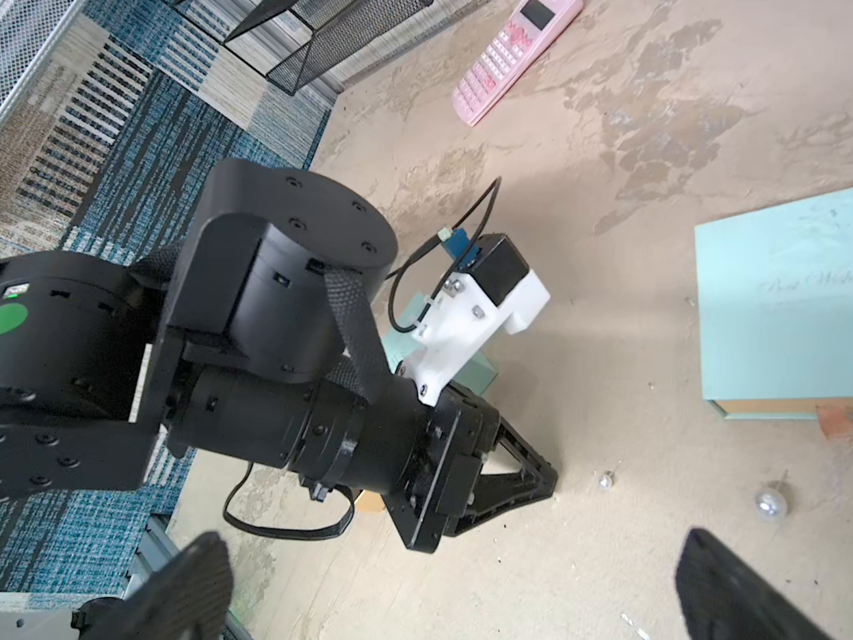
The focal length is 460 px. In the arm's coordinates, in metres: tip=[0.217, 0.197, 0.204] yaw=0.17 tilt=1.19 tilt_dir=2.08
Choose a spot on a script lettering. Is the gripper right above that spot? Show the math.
Script lettering: pixel (843, 280)
Where the gripper would land: (716, 609)
Offset right in the image ~ 0.096 m
Offset up in the image ~ 0.112 m
Image right, in the arm's axes = (cos(yaw), sin(yaw)) = (cos(0.17), sin(0.17)) = (0.986, 0.169)
Image up, in the arm's axes = (-sin(yaw), cos(yaw)) = (-0.169, 0.986)
Move = offset right * image right + offset up * image up = 0.096 * (0.986, 0.169) + 0.112 * (-0.169, 0.986) = (0.076, 0.127) m
Goal = tip + move = (0.217, 0.197) + (0.076, 0.127) = (0.293, 0.324) m
Distance to move = sqrt(0.076**2 + 0.127**2) = 0.148 m
Lined up (within 0.02 m)? 0.148 >= 0.02, so no
